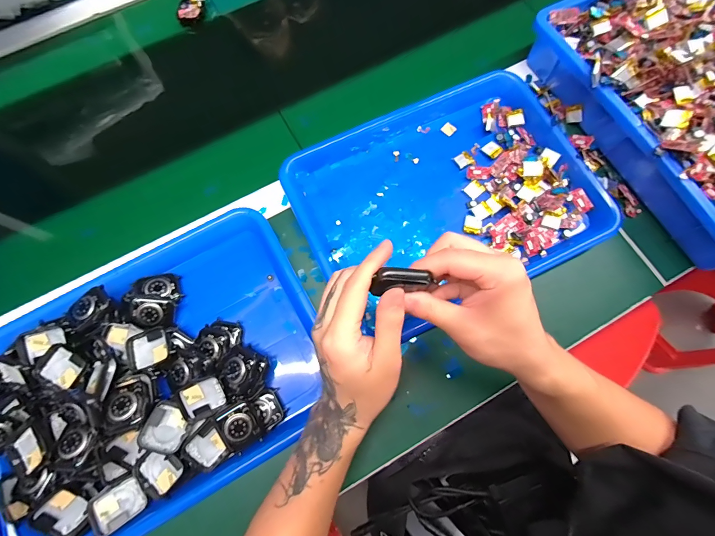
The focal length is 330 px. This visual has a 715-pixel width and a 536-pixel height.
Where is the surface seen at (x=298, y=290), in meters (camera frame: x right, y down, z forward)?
(-0.063, 0.024, 0.352)

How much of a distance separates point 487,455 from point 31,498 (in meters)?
0.472

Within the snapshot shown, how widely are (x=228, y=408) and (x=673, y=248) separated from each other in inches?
20.67

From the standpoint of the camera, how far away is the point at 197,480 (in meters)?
0.312

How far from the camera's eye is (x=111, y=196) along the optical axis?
2.980 feet

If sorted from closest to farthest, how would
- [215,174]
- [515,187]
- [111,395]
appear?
[111,395] < [515,187] < [215,174]

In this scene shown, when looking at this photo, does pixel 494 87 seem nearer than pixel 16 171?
Yes

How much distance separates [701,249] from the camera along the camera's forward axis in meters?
0.355

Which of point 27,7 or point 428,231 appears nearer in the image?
point 428,231

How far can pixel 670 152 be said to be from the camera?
34.5 cm

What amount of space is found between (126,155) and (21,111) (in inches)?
13.29

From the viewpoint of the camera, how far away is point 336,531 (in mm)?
842

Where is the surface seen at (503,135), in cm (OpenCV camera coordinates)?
(18.5, -16.7, 41.8)

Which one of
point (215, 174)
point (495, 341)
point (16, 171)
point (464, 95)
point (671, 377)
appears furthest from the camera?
point (671, 377)

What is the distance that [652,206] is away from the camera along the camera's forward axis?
1.270 ft

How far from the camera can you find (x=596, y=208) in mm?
380

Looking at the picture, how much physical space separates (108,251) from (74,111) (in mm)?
428

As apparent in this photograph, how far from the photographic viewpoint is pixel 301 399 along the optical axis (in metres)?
0.352

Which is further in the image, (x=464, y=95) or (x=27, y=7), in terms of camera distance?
(x=27, y=7)

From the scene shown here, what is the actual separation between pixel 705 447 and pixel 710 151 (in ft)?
0.935

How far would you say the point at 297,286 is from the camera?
353mm

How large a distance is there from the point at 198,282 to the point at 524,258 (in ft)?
1.230

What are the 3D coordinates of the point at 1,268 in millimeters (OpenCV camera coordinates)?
(-745, 2, 692)
